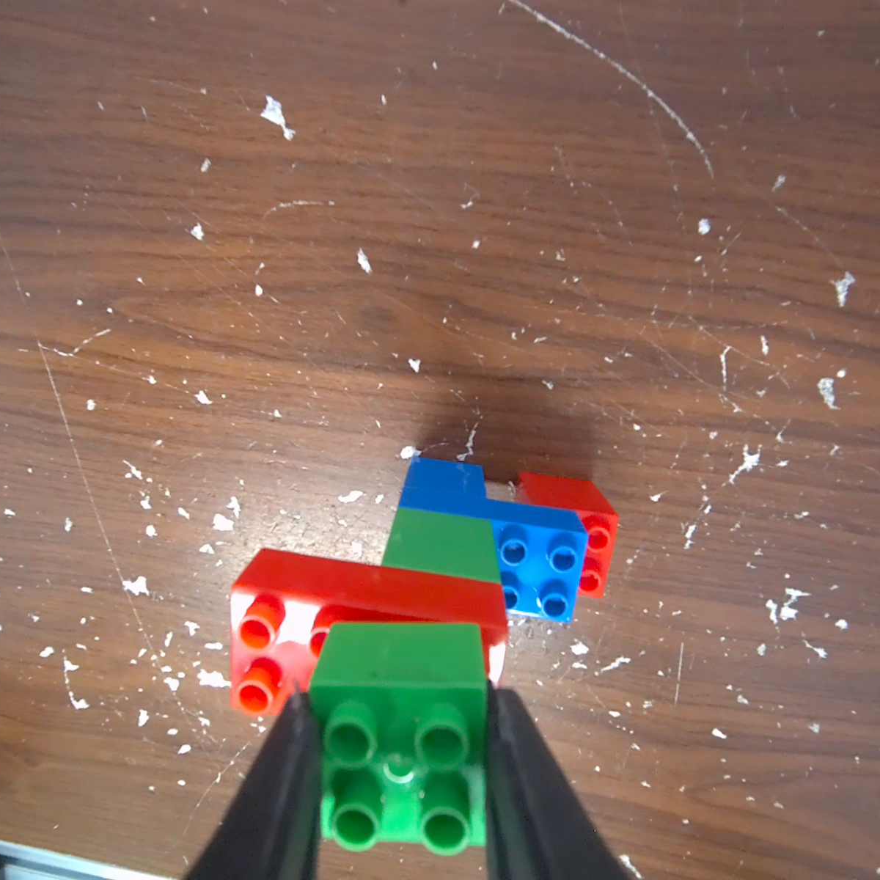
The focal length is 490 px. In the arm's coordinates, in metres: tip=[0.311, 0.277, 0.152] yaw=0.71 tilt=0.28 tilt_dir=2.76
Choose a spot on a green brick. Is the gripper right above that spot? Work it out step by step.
Green brick: pixel (435, 542)
Going straight down, the gripper lands at: (391, 725)
Offset right in the picture ~ 0.006 m
Offset up in the picture ~ 0.013 m
Picture right, in the arm's axes = (cos(yaw), sin(yaw)) = (cos(0.71), sin(0.71)) = (0.758, 0.652)
Picture up, in the arm's axes = (-sin(yaw), cos(yaw)) = (-0.652, 0.758)
Move = offset right * picture right + offset up * picture up = 0.006 * (0.758, 0.652) + 0.013 * (-0.652, 0.758) = (-0.004, 0.014) m
Goal = tip + move = (0.311, 0.277) + (-0.004, 0.014) = (0.307, 0.291) m
Distance to move = sqrt((-0.004)**2 + 0.014**2) = 0.015 m
Lined up (within 0.02 m)? 0.015 < 0.02, so yes
